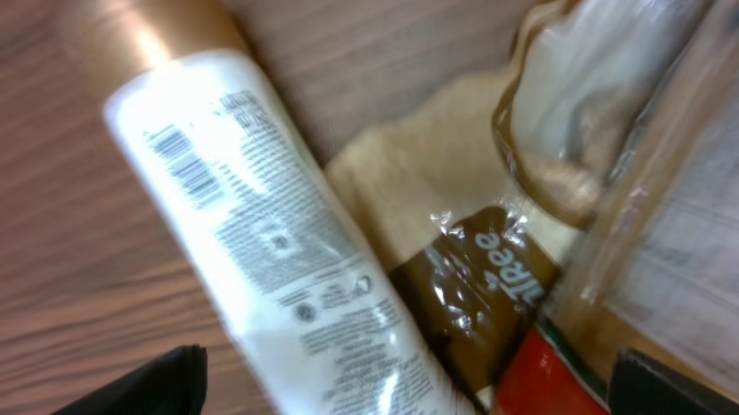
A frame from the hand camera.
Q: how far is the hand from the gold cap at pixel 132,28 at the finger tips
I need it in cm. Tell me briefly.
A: The separation between the fingertips and the gold cap at pixel 132,28 measures 11.6 cm.
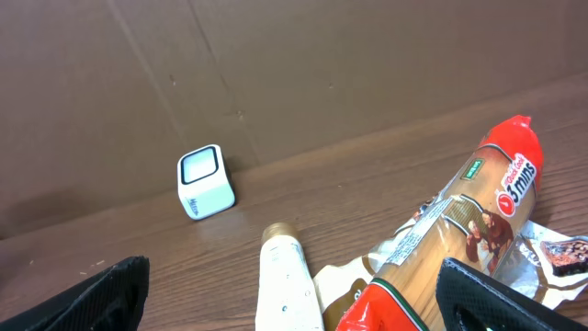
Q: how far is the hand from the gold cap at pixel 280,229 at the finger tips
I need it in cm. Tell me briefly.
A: The separation between the fingertips and the gold cap at pixel 280,229 measures 26.2 cm.
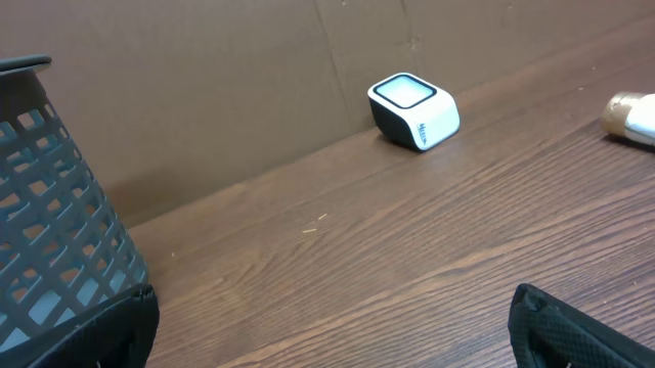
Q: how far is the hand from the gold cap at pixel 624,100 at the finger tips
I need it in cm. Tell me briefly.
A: The separation between the fingertips and the gold cap at pixel 624,100 measures 43.1 cm.
